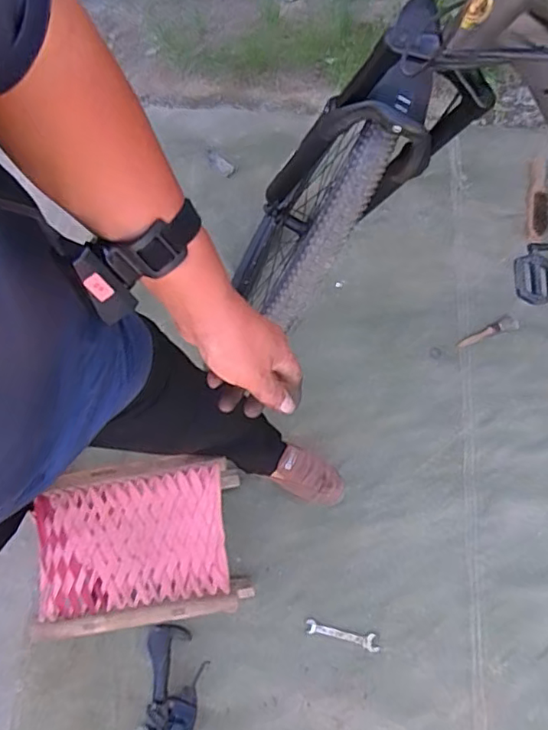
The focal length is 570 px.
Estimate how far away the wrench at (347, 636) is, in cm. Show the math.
Edge pixels: (305, 625), (379, 644)
True span across the view ~ 15.4 cm
Span in the image = sqrt((379 - 305)**2 + (644 - 625)**2) = 76 px
Depth = focal length * true span / span in the image = 570 * 15.4 / 76 = 115.5 cm
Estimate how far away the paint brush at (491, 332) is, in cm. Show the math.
Edge pixels: (456, 344), (518, 322)
True span across the view ~ 15.3 cm
Span in the image = sqrt((518 - 456)**2 + (344 - 322)**2) = 66 px
Depth = focal length * true span / span in the image = 570 * 15.3 / 66 = 132.1 cm
